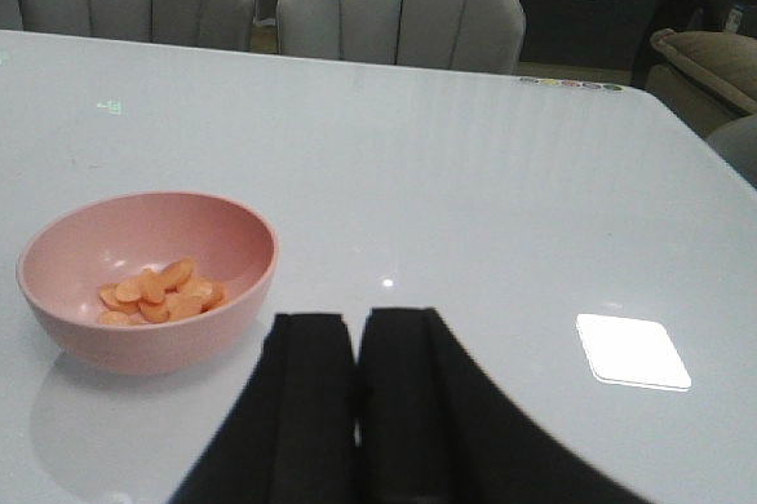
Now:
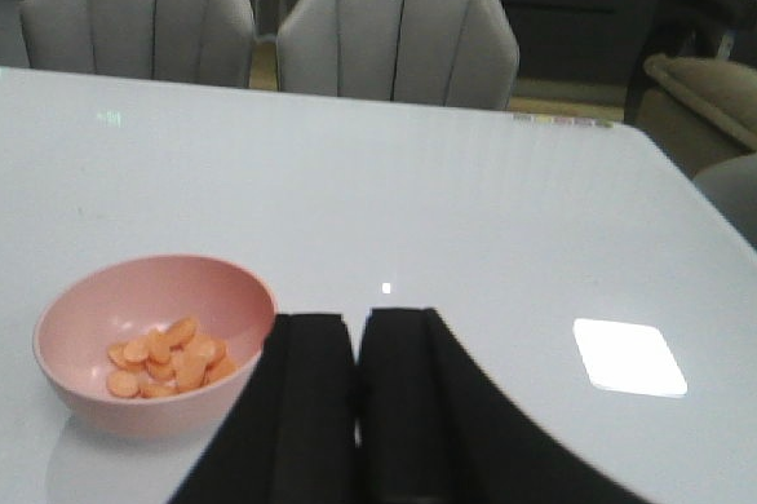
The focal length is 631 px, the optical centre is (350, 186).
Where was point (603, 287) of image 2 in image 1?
[618, 238]
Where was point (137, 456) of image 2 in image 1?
[129, 394]
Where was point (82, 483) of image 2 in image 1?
[69, 421]
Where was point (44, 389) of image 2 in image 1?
[30, 328]
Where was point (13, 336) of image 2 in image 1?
[0, 278]
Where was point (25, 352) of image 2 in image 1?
[12, 293]
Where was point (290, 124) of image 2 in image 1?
[290, 83]
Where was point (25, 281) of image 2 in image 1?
[13, 225]
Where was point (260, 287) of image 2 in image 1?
[261, 225]
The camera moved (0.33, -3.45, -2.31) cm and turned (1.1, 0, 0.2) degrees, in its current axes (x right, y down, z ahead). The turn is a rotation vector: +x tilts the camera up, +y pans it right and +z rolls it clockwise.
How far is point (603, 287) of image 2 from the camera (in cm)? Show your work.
Same point in image 1: (618, 238)
Lens distortion: small
Corrected for the turn = (618, 238) rotated by (-1.1, 0, -0.2) degrees = (619, 249)
Disparity in y = 249 − 287 = -38 px
Pixels from centre = 249 − 186 = 63 px
Depth = (focal length × move down − pixels from centre × move ahead) ÷ disparity = (631 × (-3.45) − 63 × (-2.31)) ÷ (-38) = (-2176.95 − (-145.53)) ÷ (-38) = -2031.42 ÷ (-38) = 53.5 cm
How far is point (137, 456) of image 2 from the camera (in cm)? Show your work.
Same point in image 1: (129, 394)
Lens distortion: small
Corrected for the turn = (129, 394) rotated by (-1.1, 0, -0.2) degrees = (128, 408)
Disparity in y = 408 − 456 = -48 px
Pixels from centre = 408 − 186 = 222 px
Depth = (focal length × move down − pixels from centre × move ahead) ÷ disparity = (631 × (-3.45) − 222 × (-2.31)) ÷ (-48) = (-2176.95 − (-512.82)) ÷ (-48) = -1664.13 ÷ (-48) = 34.7 cm
